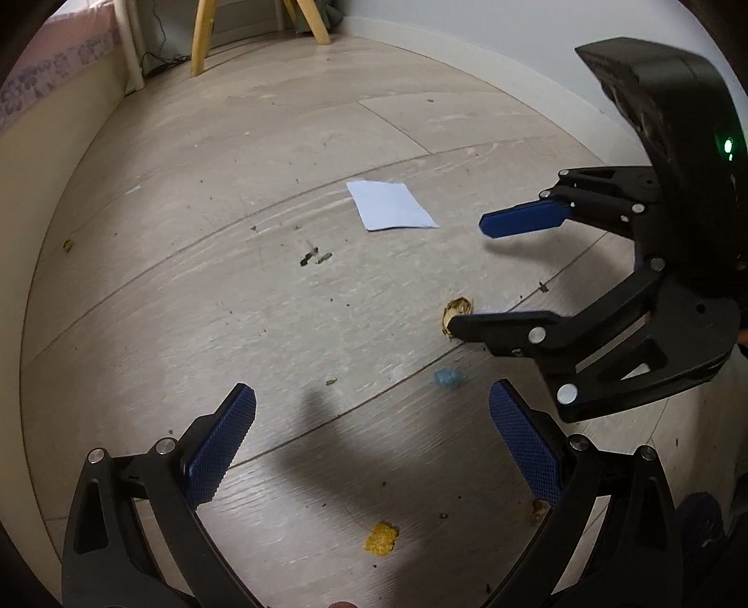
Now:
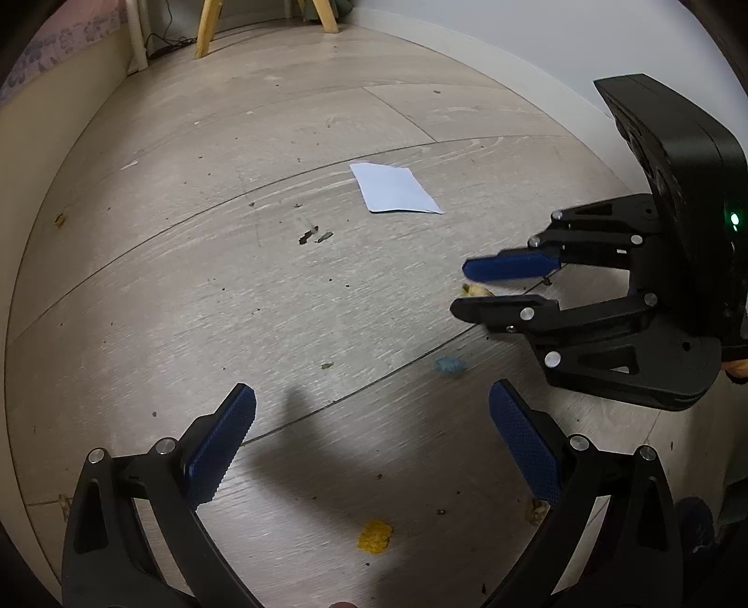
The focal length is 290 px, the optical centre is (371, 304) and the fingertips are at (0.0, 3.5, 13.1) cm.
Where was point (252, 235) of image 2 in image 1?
[255, 258]
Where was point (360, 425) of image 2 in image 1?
[364, 437]
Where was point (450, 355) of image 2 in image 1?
[448, 366]
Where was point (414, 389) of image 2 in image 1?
[414, 401]
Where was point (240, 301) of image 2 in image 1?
[247, 323]
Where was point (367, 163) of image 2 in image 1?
[363, 181]
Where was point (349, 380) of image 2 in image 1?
[353, 394]
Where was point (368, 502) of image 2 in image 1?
[374, 508]
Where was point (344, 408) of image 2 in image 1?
[349, 422]
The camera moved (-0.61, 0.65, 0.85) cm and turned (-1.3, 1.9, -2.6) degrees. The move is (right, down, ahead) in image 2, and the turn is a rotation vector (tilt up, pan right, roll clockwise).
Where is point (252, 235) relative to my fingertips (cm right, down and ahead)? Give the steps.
Match in image 1: (255, 258)
Lens distortion: too large to triangulate
Depth by eye ≈ 18.2 cm
Right of the camera ≈ -8.1 cm
Down from the camera ≈ -4.7 cm
Offset = (right, down, depth) - fingertips = (-8.1, -4.7, 18.2) - (0.0, 3.5, 13.1) = (-8.1, -8.2, 5.1) cm
Between the fingers? no
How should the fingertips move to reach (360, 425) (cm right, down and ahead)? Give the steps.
Match in image 1: (364, 437)
Lens distortion: small
With the camera's turn undone = (364, 437) rotated by (1.3, -1.9, 2.6) degrees = (349, 429)
Parallax in x = 349 - 360 = -11 px
Pixels from centre = 349 - 371 = -22 px
Depth = (focal length × move right - pixels from centre × move ahead) / parallax = (290 × (-0.61) - (-22) × 0.85) / (-11) = (-176.9 - (-18.7)) / (-11) = -158.2 / (-11) = 14.4 cm
Right of the camera ≈ -0.6 cm
Down from the camera ≈ 6.4 cm
Offset = (right, down, depth) - fingertips = (-0.6, 6.4, 14.4) - (0.0, 3.5, 13.1) = (-0.6, 2.9, 1.3) cm
Between the fingers? no
